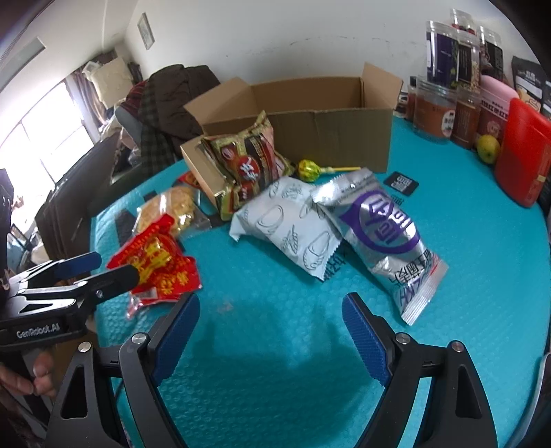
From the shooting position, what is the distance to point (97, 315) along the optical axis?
0.579ft

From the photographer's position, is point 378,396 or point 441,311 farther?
point 441,311

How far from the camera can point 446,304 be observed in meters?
0.12

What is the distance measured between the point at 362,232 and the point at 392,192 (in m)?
0.11

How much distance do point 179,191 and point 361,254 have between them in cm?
22.6

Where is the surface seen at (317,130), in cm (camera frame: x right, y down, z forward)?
(5.0, -11.4, 20.7)

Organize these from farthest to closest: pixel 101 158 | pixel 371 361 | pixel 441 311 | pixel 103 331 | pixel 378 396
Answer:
pixel 101 158 > pixel 103 331 > pixel 441 311 > pixel 378 396 > pixel 371 361

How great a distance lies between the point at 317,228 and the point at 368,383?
0.12 metres

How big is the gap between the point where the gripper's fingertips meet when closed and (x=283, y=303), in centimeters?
3.7

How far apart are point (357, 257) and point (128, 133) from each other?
87.3 cm

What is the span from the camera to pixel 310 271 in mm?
148

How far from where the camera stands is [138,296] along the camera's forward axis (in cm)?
17.2

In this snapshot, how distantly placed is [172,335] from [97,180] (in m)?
1.15

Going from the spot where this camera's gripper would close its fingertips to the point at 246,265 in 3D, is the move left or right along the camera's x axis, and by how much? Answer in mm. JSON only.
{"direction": "left", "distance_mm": 24}

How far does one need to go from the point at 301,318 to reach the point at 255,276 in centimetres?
5.6

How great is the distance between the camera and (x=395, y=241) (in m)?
0.13

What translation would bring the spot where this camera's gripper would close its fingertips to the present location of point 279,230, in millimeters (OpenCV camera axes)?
(5, -41, 35)

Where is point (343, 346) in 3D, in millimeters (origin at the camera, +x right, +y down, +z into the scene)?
(51, 78, 129)

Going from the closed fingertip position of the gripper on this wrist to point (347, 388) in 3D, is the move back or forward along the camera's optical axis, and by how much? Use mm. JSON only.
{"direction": "back", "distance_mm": 21}

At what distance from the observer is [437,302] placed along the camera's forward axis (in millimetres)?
127

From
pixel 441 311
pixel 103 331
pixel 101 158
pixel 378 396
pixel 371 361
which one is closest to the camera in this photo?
pixel 371 361

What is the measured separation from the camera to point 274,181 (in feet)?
0.65

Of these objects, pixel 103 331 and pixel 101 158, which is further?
pixel 101 158

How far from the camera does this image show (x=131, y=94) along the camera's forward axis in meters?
0.57

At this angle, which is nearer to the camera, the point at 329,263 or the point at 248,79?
the point at 329,263

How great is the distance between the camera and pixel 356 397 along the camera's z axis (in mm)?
102

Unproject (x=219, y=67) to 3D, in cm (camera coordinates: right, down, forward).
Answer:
(-27.9, -89.5, 84.0)
